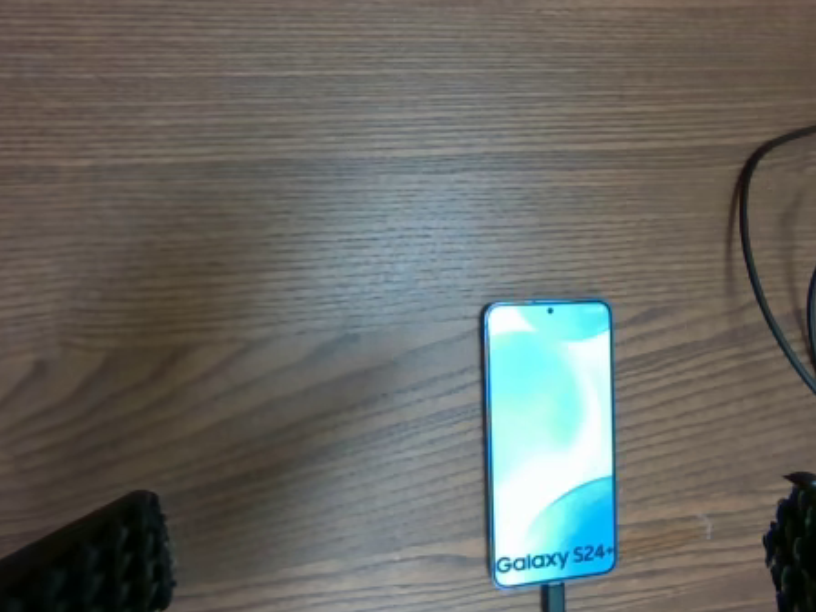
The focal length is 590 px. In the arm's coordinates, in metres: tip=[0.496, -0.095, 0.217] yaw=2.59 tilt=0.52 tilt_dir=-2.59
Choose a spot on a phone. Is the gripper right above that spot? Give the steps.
Phone: pixel (547, 337)
Where the gripper would land: (343, 380)
Gap right in the image ≈ 0.110 m
Gap up in the image ≈ 0.023 m
Image right, in the arm's axes = (cos(yaw), sin(yaw)) = (cos(2.59), sin(2.59)) = (-0.852, 0.524)
Image up, in the arm's axes = (-sin(yaw), cos(yaw)) = (-0.524, -0.852)
Move = gap right × image right + gap up × image up = 0.110 × (-0.852, 0.524) + 0.023 × (-0.524, -0.852) = (-0.106, 0.038) m
Goal = tip + move = (0.496, -0.095) + (-0.106, 0.038) = (0.390, -0.057) m
Length of the move = √((-0.106)² + 0.038²) = 0.113 m
Lined up (within 0.02 m)? 0.113 ≥ 0.02, so no
